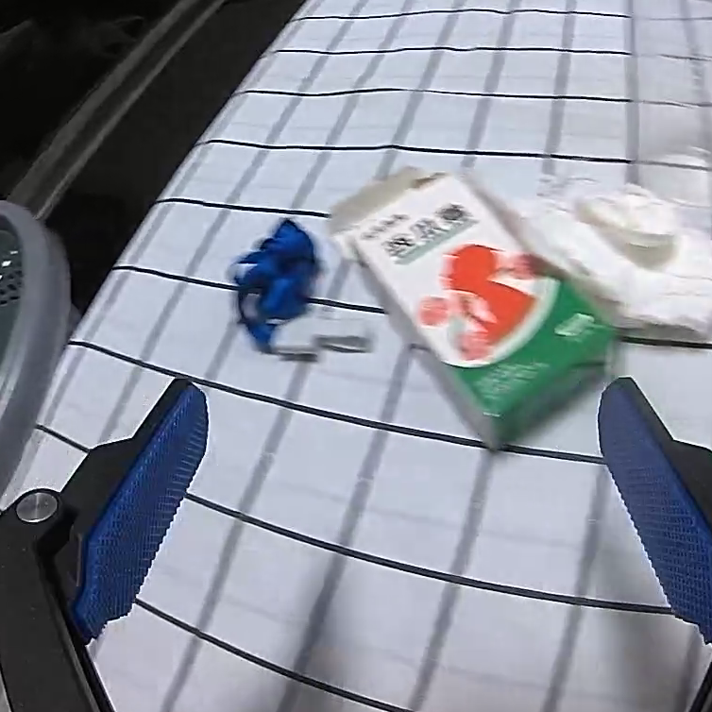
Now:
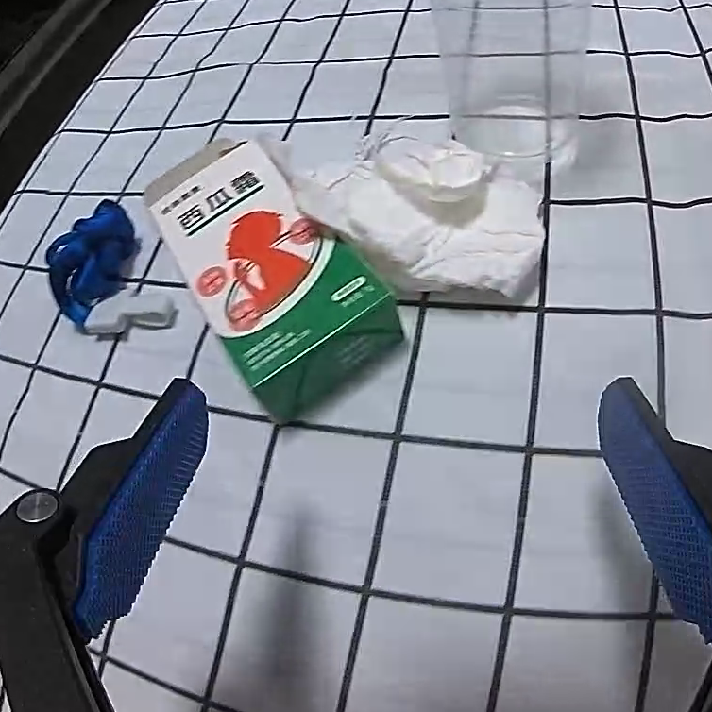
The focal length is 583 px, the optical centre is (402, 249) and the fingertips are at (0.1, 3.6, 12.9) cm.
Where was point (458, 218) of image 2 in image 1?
[650, 261]
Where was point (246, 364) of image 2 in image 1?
[480, 392]
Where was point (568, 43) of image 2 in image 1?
out of view
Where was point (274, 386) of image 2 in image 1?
[504, 414]
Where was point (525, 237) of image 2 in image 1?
out of view
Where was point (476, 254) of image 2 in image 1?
[673, 296]
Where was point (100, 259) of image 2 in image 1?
[293, 280]
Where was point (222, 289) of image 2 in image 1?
[445, 319]
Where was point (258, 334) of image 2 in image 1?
[493, 365]
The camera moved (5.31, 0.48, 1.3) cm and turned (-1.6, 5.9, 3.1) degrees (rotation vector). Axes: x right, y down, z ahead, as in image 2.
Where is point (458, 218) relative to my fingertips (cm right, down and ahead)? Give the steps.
Same point in image 1: (650, 261)
Lens distortion: too large to triangulate
Estimated depth ≈ 19.3 cm
Right of the camera = (x - centre x) · depth / focal length = (458 - 402) · 19.3 / 583 = 1.9 cm
Down from the camera = (y - centre y) · depth / focal length = (218 - 249) · 19.3 / 583 = -1.0 cm
Offset = (right, down, depth) - fingertips = (1.9, -1.0, 19.3) - (0.1, 3.6, 12.9) = (1.8, -4.6, 6.4) cm
If I closed now, would that point be between the fingertips? no
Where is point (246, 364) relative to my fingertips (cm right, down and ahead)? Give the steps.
Same point in image 1: (480, 392)
Lens distortion: small
With the camera's turn undone = (480, 392) rotated by (1.6, -5.9, -3.1) degrees = (426, 371)
Parallax in x = 426 - 246 = 180 px
Pixels from centre = 426 - 402 = 24 px
Depth = (focal length · move right - pixels from centre · move ahead) / parallax = (583 · 5.31 - 24 · 1.3) / 180 = (3095.73 - 31.2) / 180 = 3064.53 / 180 = 17.0 cm
Right of the camera ≈ -4.7 cm
Down from the camera ≈ 3.5 cm
Offset = (right, down, depth) - fingertips = (-4.7, 3.5, 17.0) - (0.1, 3.6, 12.9) = (-4.8, -0.1, 4.1) cm
If I closed now, would that point be between the fingertips? no
